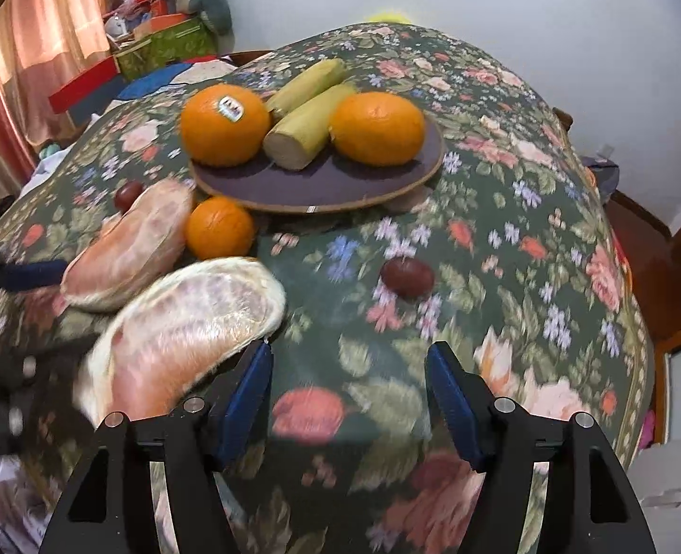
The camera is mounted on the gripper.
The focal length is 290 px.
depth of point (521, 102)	0.341 meters.
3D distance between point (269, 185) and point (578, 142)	1.669 meters.
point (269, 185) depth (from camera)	0.179 meters.
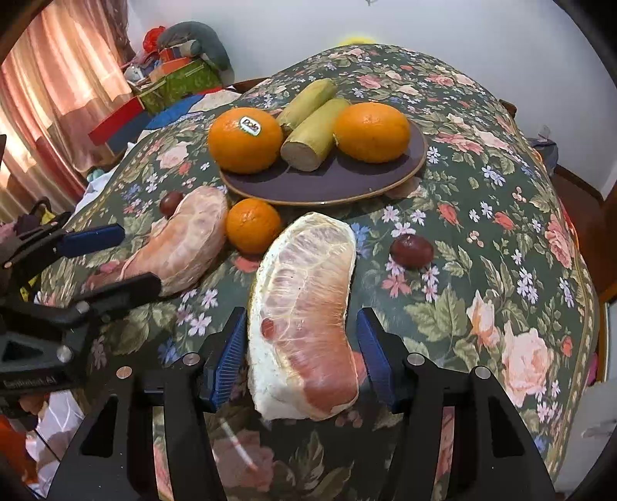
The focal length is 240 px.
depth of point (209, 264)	0.145 meters.
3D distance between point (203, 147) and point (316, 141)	0.152 meters.
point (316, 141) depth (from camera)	0.171 meters.
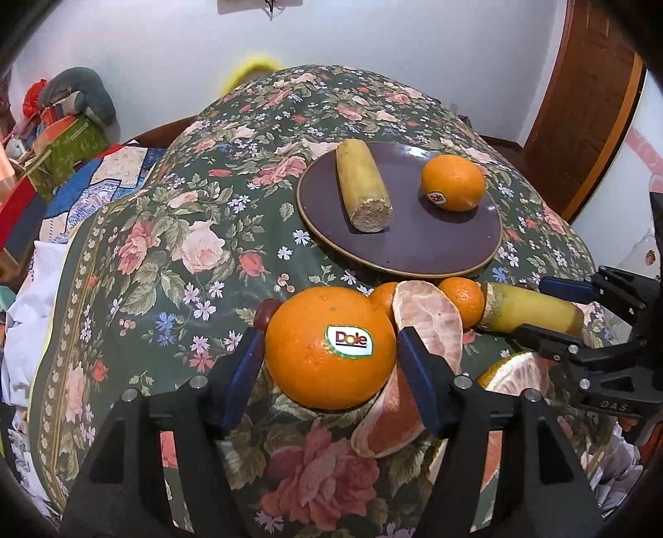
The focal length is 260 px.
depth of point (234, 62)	0.905 meters.
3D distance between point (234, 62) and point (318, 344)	1.422 meters.
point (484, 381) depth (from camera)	0.117 meters.
